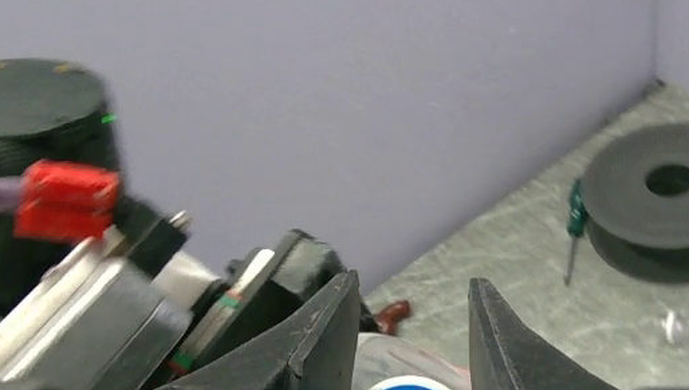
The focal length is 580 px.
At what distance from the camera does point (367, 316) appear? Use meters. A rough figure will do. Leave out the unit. 0.22
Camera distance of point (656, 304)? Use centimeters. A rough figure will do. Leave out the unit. 57
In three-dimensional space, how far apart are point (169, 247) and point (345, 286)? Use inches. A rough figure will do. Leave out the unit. 2
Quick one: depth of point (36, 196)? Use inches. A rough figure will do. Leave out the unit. 6
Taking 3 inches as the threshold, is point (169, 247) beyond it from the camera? Yes.
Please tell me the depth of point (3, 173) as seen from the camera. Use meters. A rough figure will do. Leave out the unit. 0.20
